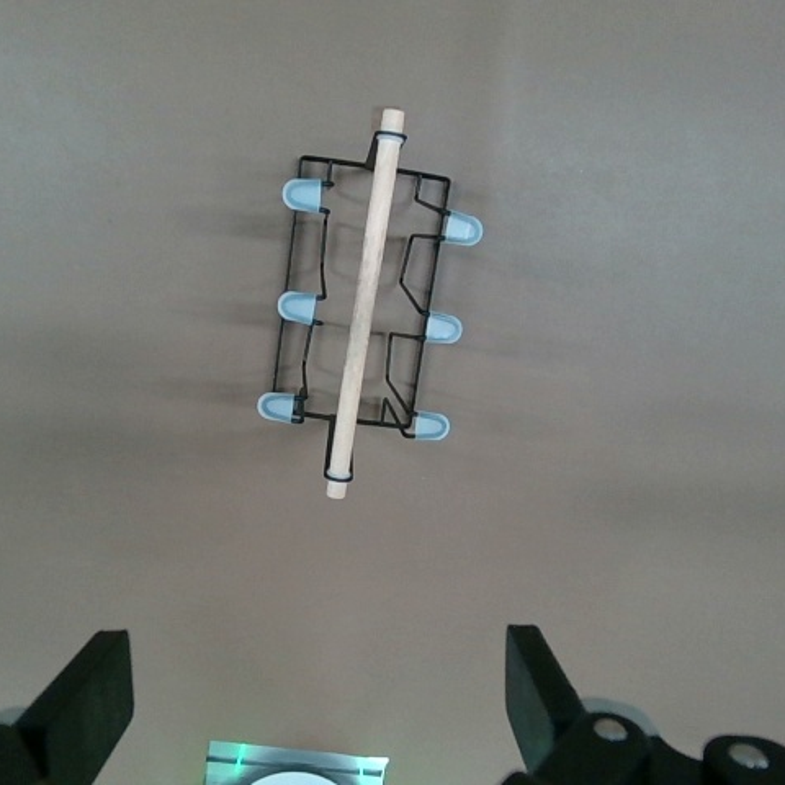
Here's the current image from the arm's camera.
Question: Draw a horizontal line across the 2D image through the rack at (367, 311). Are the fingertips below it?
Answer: Yes.

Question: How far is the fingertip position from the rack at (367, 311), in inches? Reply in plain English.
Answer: My estimate: 12.6 inches.

